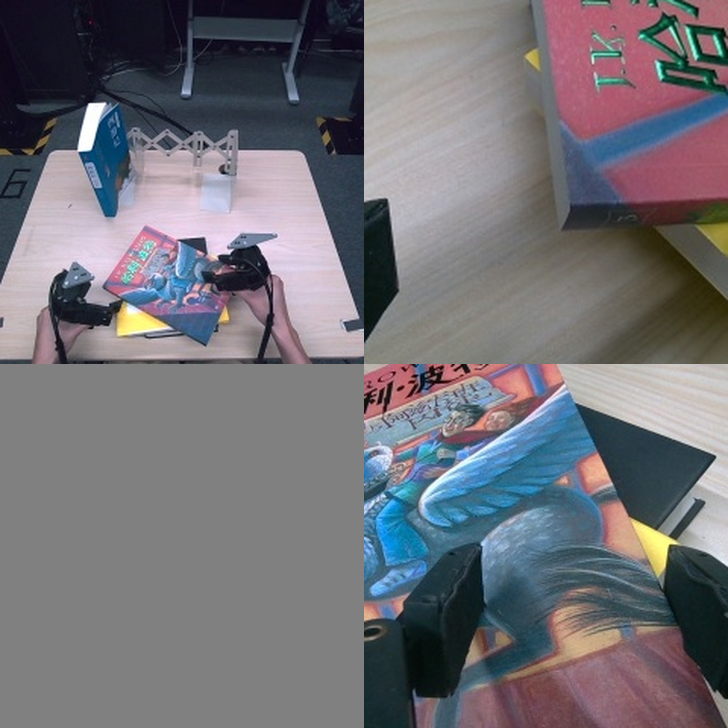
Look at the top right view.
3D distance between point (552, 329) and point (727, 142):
0.083 m
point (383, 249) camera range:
0.083 m
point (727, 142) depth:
0.086 m
